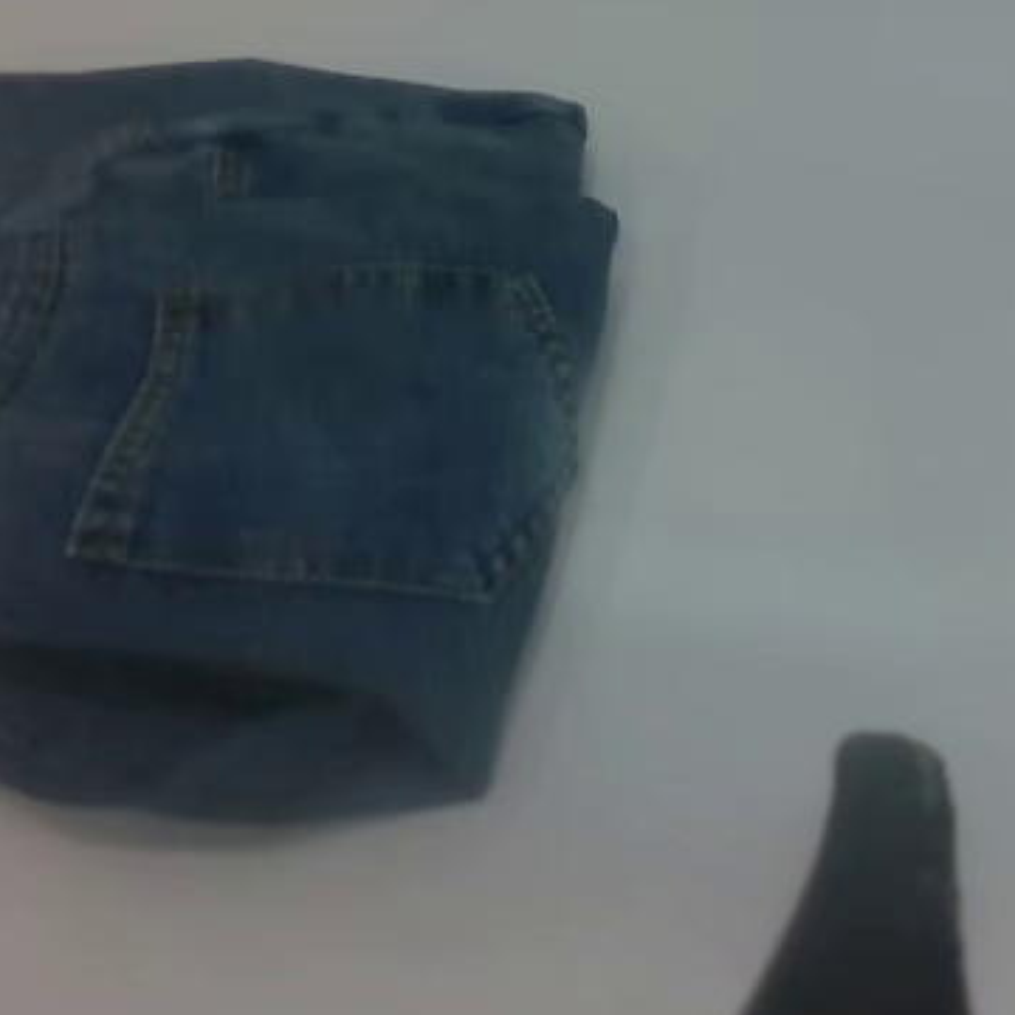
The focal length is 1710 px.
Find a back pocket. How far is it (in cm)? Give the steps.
Pixel: (359, 427)
Edge pixels: (130, 402), (573, 442)
Apparent size = √((573 − 130)² + (442 − 402)²) = 445 px
True size ≈ 12.9 cm
Distance from the camera = focal length × true size ÷ apparent size = 1710 × 12.9 ÷ 445 = 49.6 cm
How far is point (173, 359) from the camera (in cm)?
50.9
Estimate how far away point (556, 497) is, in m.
0.52
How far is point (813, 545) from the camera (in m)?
0.53
